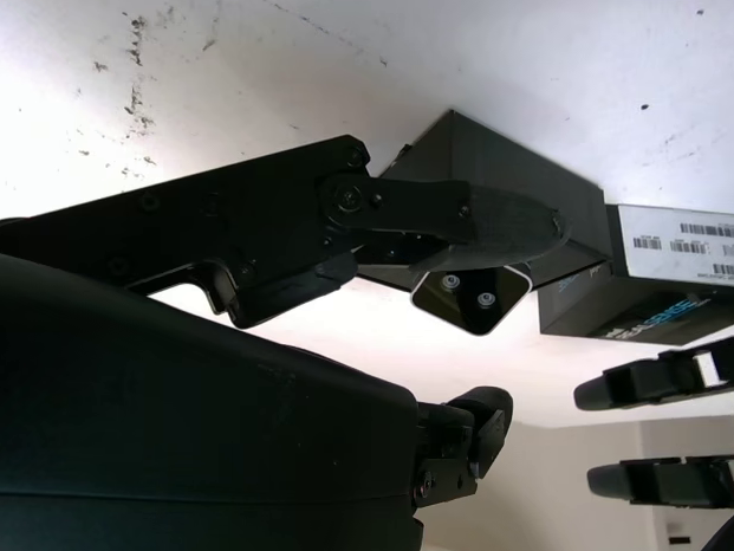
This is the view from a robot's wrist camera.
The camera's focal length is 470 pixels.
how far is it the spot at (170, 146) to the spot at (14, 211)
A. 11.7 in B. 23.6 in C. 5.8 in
C
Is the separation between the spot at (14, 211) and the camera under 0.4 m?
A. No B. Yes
B
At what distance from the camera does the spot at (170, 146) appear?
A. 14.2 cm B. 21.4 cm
B
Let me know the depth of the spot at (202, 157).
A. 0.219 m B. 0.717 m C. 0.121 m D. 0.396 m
A
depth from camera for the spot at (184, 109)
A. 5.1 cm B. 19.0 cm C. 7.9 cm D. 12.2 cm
B
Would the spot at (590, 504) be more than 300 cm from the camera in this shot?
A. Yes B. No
B
